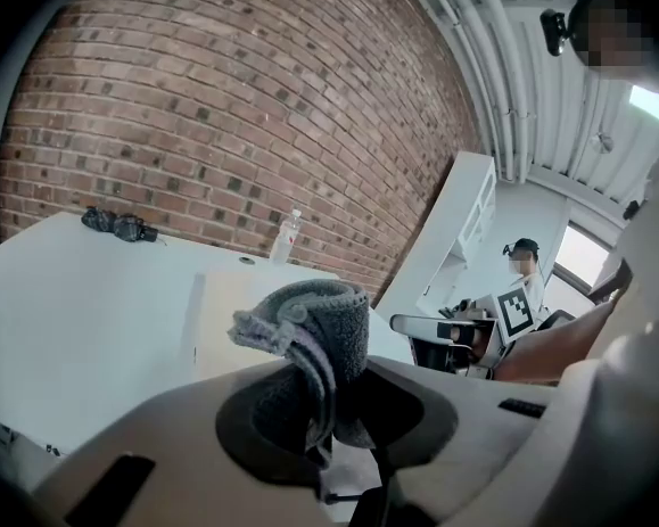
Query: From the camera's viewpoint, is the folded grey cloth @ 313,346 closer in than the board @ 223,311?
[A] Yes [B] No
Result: A
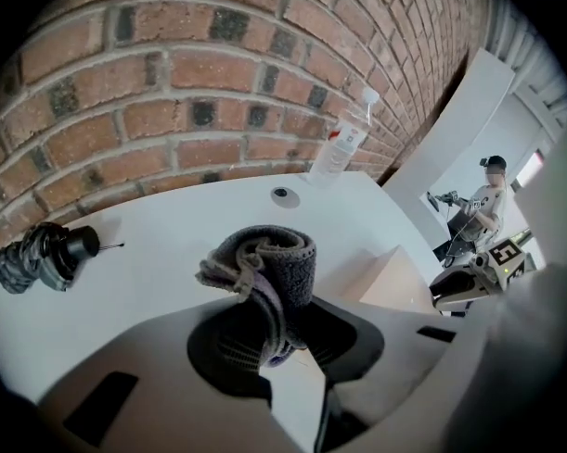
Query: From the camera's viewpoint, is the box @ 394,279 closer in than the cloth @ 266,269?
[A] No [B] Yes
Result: A
